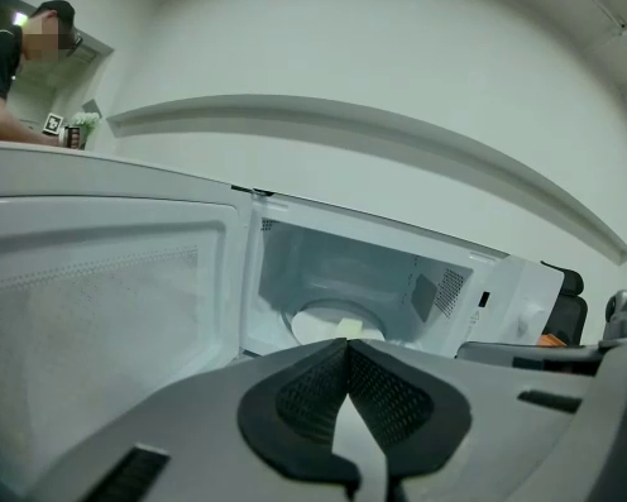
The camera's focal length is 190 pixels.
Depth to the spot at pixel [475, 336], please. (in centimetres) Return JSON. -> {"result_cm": 19.3}
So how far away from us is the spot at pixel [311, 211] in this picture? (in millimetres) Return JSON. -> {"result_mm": 223}
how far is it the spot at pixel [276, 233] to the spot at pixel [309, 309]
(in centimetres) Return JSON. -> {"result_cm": 16.8}
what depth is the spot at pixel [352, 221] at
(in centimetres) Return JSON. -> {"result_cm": 21.4}
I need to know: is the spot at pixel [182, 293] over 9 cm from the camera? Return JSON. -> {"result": true}
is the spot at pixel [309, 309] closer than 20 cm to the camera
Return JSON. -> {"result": false}
